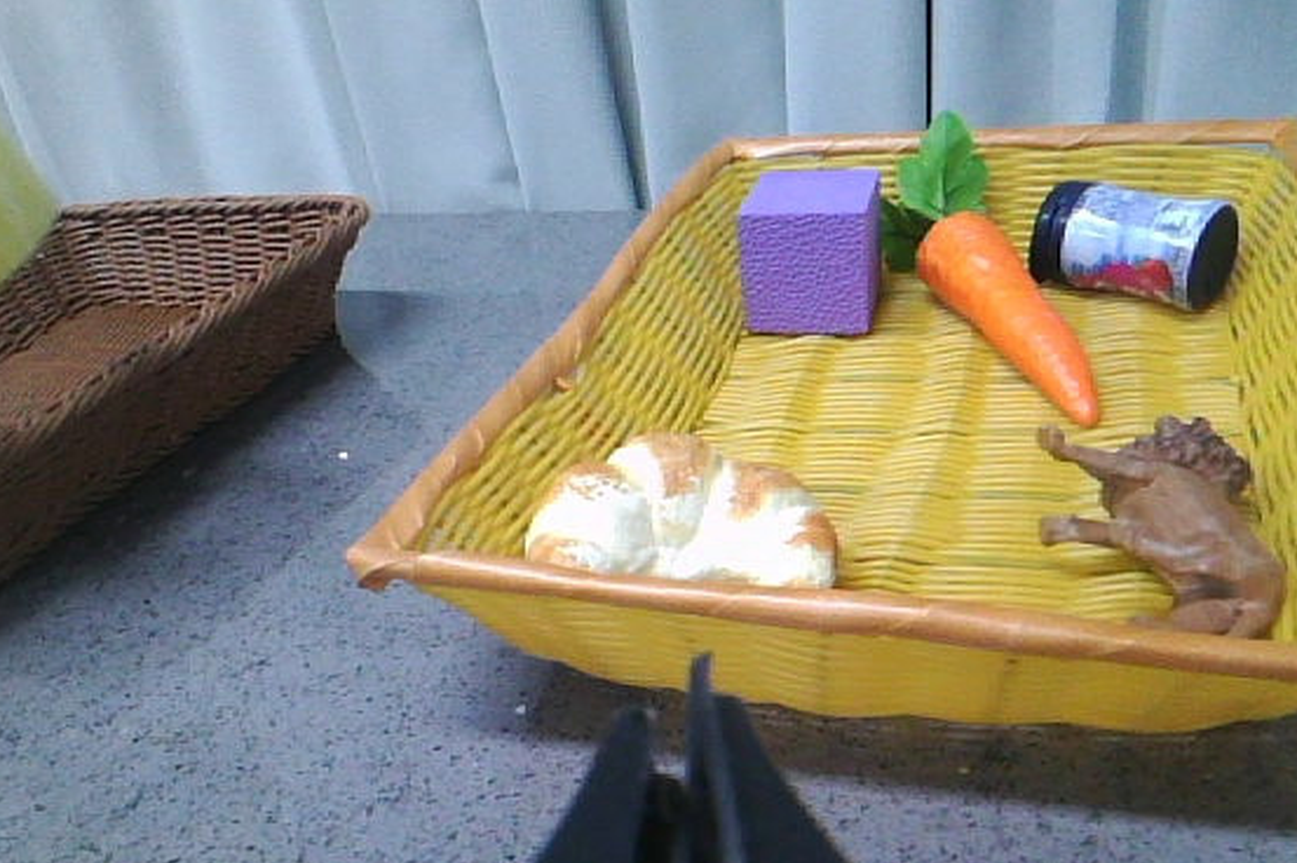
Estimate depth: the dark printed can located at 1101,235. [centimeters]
52.4
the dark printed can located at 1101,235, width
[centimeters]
4.4
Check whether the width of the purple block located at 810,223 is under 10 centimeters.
yes
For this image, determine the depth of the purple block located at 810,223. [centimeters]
51.6
